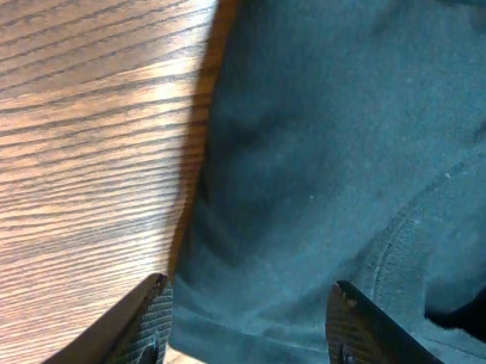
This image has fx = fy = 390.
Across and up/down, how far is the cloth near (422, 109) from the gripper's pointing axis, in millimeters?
right 69 mm, up 21 mm
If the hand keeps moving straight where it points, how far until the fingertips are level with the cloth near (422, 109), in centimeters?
roughly 7.8 cm
